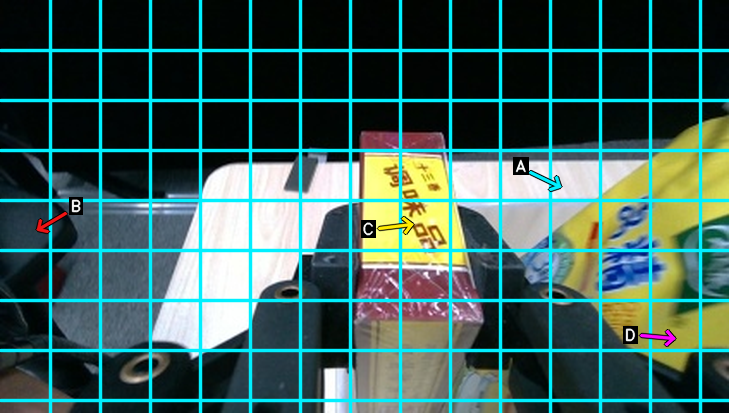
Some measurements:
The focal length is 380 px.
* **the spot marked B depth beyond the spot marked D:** 0.14 m.
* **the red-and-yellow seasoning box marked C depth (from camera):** 0.08 m.
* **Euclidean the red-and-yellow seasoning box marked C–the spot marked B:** 0.28 m.
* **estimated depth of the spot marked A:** 0.34 m.
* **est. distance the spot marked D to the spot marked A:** 0.27 m.
